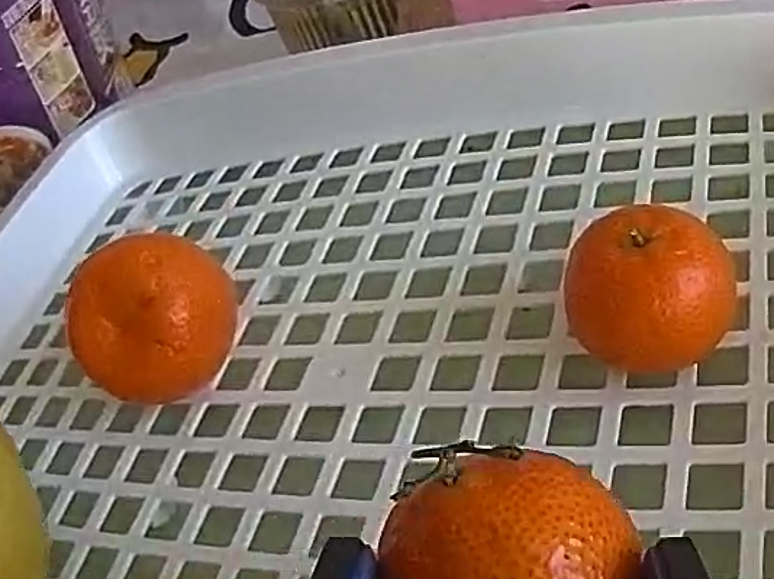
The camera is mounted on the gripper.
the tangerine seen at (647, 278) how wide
4 cm
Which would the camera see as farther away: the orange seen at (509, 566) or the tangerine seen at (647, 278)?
The tangerine
